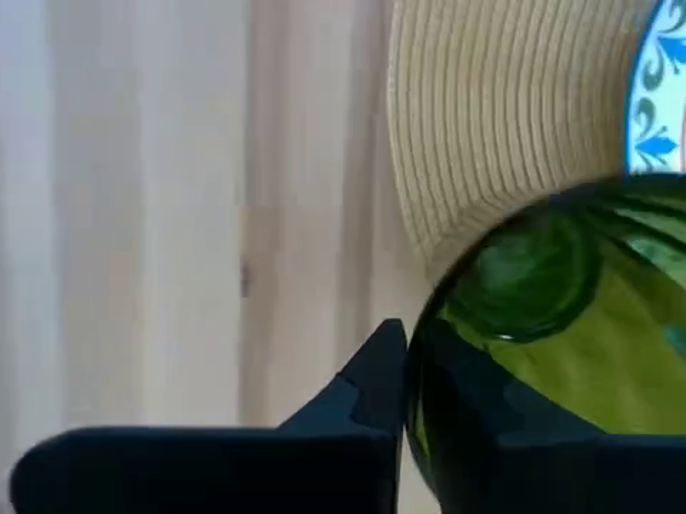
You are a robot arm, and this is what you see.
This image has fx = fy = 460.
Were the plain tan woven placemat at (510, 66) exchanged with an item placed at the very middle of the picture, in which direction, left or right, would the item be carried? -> right
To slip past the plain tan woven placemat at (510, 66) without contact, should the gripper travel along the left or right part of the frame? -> left
